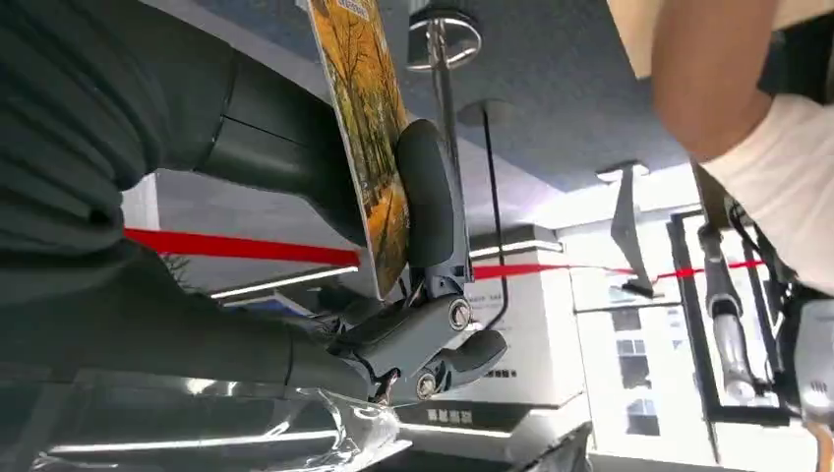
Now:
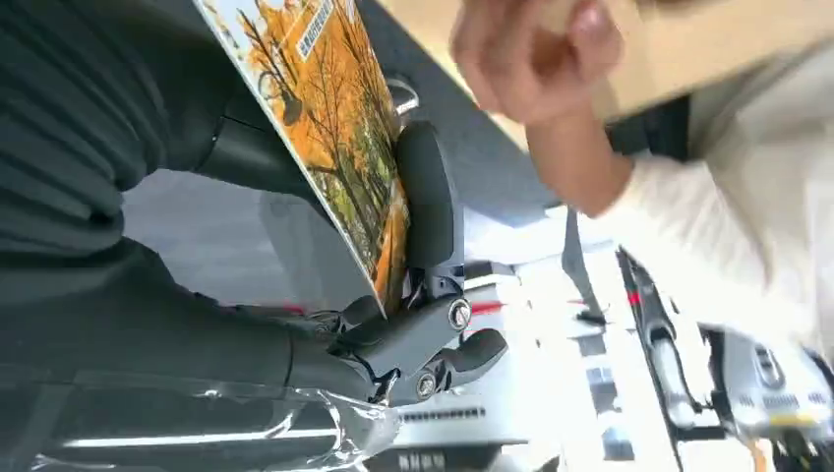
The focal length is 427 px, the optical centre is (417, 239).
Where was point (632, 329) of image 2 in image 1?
[678, 303]
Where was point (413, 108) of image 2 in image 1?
[474, 53]
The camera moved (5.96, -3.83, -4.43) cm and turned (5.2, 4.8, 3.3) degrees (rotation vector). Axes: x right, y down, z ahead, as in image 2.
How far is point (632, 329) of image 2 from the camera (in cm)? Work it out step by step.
Same point in image 1: (678, 303)
Lens distortion: small
Corrected for the turn = (678, 303) rotated by (-5.2, -4.8, -3.3) degrees = (639, 326)
Shift in x = 639 - 632 = 7 px, too small to triangulate
Depth ≈ 558.7 cm
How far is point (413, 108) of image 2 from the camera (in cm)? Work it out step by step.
Same point in image 1: (474, 53)
Lens distortion: small
Corrected for the turn = (474, 53) rotated by (-5.2, -4.8, -3.3) degrees = (427, 97)
Shift in x = 427 - 413 = 14 px
Pixels from centre = 427 - 417 = 10 px
Depth = (focal length * move right - pixels from centre * move ahead) / shift = (427 * 5.96 - 10 * (-4.43)) / 14 = (2544.92 - (-44.3)) / 14 = 2589.22 / 14 = 184.9 cm
